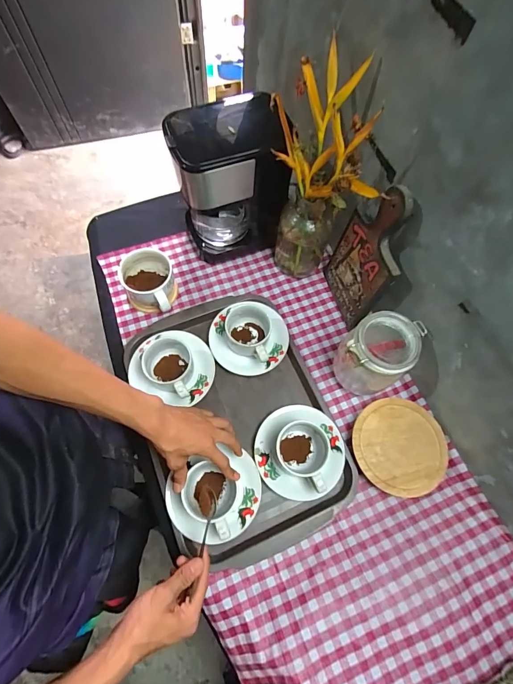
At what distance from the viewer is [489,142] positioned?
1.179 feet

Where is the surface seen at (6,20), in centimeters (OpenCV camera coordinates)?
(-80.8, -104.3, 109.0)

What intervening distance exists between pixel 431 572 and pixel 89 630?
455mm

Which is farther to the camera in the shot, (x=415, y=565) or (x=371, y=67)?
(x=415, y=565)

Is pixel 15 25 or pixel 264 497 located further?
pixel 15 25

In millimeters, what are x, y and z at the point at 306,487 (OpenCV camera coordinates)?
(78, 228, 550)

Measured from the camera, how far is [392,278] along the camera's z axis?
52.6 centimetres

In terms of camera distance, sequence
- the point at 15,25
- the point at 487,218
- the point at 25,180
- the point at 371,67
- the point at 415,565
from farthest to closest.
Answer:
the point at 25,180 → the point at 15,25 → the point at 415,565 → the point at 371,67 → the point at 487,218

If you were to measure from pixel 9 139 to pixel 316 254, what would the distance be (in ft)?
5.29

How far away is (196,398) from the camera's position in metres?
0.61

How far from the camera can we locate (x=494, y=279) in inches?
16.01

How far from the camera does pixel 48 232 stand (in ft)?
4.87

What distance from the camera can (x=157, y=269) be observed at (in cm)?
67.7

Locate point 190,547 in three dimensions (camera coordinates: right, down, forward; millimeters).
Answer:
(-95, 297, 511)

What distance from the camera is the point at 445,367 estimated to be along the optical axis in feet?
1.75

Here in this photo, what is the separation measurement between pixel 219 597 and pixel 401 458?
13.50 inches

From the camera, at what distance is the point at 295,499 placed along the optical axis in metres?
0.55

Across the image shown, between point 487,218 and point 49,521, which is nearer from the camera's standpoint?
point 49,521

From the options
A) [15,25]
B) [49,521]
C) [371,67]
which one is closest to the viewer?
[49,521]

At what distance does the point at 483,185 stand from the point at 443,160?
0.07m

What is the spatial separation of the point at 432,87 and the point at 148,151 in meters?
1.48

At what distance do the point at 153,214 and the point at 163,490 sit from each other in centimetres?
56.2

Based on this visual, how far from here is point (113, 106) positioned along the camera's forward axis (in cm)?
148.0
